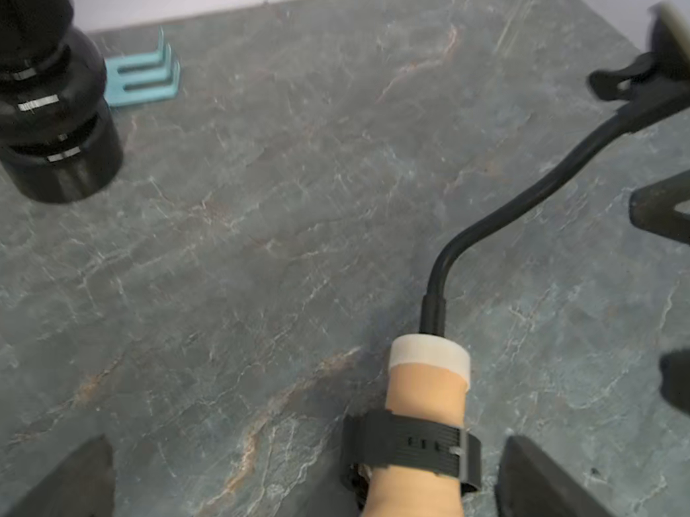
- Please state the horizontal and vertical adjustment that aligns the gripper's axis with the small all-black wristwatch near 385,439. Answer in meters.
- 0.043 metres right, then 0.101 metres down
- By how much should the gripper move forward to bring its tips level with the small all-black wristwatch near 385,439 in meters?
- 0.082 metres
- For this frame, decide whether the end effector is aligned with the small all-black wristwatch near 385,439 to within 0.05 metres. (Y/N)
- N
